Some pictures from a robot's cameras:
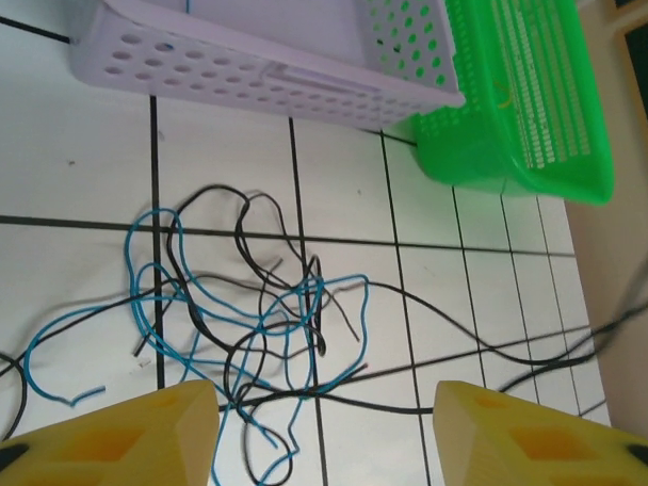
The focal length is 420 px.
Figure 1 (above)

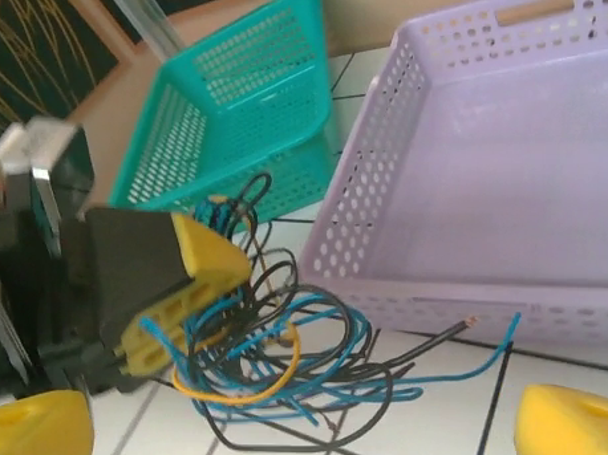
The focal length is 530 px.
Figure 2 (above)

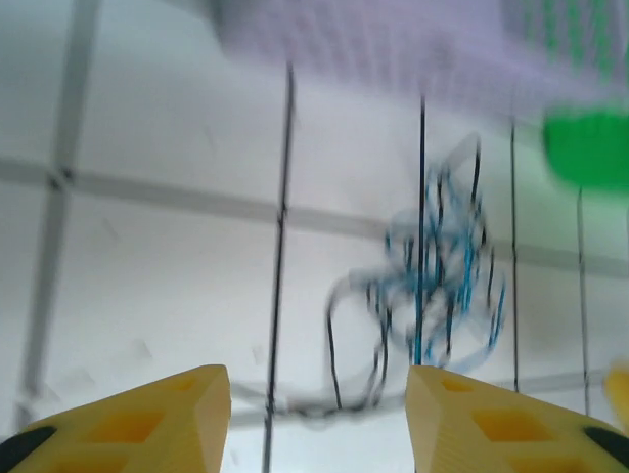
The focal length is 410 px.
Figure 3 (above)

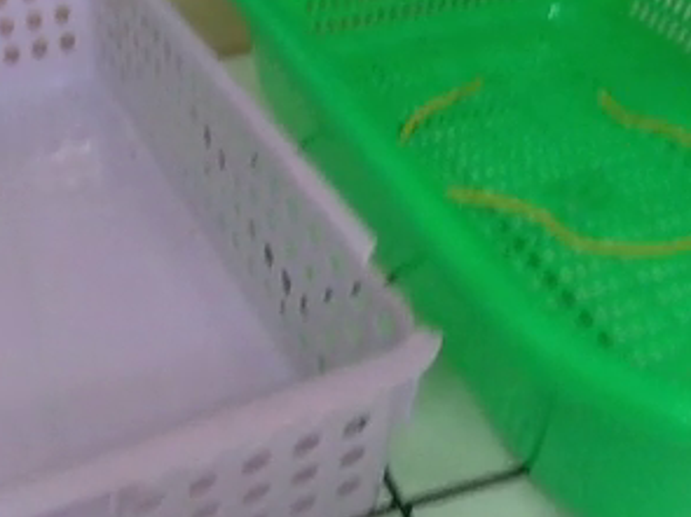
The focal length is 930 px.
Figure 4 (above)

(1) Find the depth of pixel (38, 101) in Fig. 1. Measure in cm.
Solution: The estimated depth of pixel (38, 101) in Fig. 1 from the camera is 20.5 cm.
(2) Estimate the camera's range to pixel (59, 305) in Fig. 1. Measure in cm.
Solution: The camera sees pixel (59, 305) in Fig. 1 at a depth of 19.3 cm.
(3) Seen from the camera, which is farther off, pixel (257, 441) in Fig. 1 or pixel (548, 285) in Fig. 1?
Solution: Checking pixel (257, 441) in Fig. 1 against pixel (548, 285) in Fig. 1, the farther from the camera turns out to be pixel (548, 285) in Fig. 1.
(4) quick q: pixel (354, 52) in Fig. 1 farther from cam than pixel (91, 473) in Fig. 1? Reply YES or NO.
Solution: YES.
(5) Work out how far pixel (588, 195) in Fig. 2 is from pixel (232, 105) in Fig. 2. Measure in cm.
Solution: Pixel (588, 195) in Fig. 2 and pixel (232, 105) in Fig. 2 sit about 52.4 cm from each other.
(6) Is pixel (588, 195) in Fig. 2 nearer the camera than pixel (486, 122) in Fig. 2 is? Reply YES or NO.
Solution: YES.
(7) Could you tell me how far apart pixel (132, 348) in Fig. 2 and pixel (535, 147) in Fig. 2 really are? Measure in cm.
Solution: Going straight from pixel (132, 348) in Fig. 2 to pixel (535, 147) in Fig. 2 covers 39.3 cm.
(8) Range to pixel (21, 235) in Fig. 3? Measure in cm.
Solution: In camera coordinates, pixel (21, 235) in Fig. 3 has a depth of 15.1 cm.
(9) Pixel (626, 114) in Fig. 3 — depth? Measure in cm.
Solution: Along the camera's viewing axis, pixel (626, 114) in Fig. 3 is 27.5 cm out.
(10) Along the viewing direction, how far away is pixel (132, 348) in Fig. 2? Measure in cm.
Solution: Along the camera's viewing axis, pixel (132, 348) in Fig. 2 is 19.3 cm out.
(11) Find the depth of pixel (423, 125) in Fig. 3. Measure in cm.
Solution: Pixel (423, 125) in Fig. 3 has a depth from the camera of 27.0 cm.
